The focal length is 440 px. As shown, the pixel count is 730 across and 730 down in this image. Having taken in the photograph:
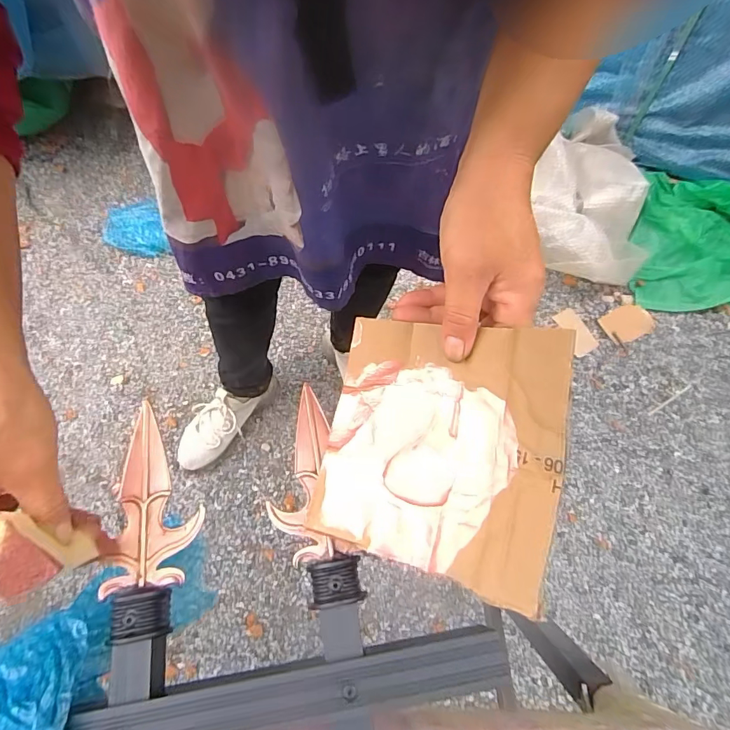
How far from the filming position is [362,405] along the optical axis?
0.313 m

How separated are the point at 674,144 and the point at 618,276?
1.472ft

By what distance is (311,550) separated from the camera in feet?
1.073

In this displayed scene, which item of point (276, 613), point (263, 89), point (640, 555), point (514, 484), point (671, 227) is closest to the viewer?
point (514, 484)

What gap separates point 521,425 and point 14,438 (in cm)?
29.1

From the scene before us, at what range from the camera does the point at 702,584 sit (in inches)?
36.65

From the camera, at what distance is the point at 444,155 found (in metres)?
0.423

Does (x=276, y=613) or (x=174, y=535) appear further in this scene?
(x=276, y=613)

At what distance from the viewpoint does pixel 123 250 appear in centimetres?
116.3

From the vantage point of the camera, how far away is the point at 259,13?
284 millimetres

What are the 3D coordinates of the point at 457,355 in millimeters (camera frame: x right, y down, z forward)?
(60, -6, 284)

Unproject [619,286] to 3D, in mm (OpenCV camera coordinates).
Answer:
(670, -207, 1158)

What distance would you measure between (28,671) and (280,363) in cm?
81.8

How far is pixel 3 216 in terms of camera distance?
260mm

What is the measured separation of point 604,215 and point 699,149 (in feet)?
1.065

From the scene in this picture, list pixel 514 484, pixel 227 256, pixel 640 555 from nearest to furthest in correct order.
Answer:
pixel 514 484, pixel 227 256, pixel 640 555

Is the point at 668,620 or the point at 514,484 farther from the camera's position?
the point at 668,620

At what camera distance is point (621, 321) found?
1.125 metres

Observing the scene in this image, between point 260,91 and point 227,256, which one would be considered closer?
point 260,91

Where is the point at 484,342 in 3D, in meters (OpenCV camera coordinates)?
(0.076, -0.014, 0.280)

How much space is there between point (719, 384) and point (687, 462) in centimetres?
21.9

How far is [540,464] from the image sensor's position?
0.821 ft

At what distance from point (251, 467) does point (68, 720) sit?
27.40 inches
